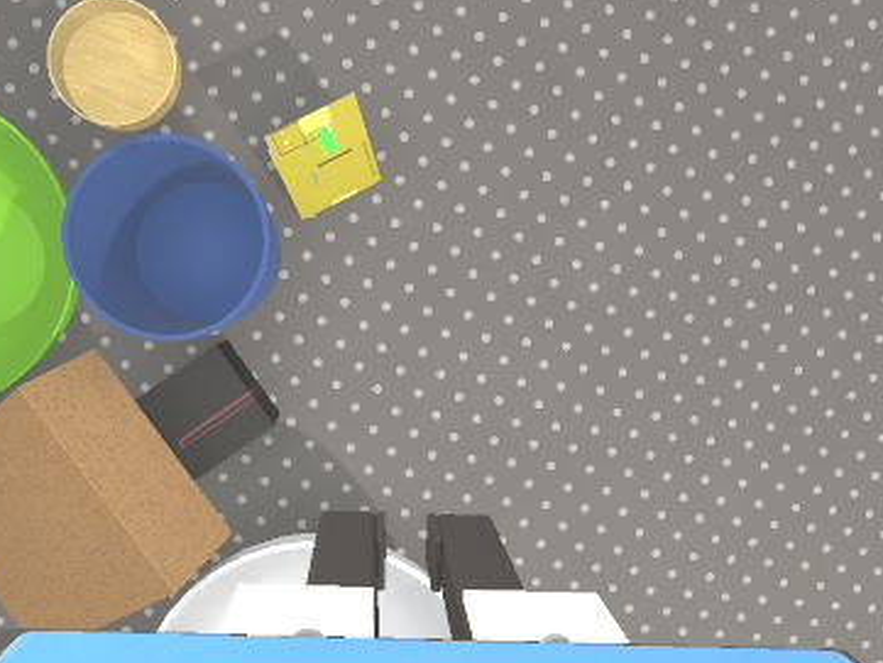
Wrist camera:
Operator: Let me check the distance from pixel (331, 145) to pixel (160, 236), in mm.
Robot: 104
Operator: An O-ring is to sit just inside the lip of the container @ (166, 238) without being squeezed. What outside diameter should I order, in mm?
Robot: 79
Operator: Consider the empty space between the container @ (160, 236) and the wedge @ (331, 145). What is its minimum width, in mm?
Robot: 14
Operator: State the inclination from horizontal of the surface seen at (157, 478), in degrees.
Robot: 59
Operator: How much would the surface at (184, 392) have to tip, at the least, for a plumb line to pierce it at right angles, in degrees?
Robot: 0
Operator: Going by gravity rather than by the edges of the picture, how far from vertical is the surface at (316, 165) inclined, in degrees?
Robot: 35
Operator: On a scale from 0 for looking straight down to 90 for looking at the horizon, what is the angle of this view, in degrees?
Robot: 9
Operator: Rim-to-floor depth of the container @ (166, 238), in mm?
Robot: 86
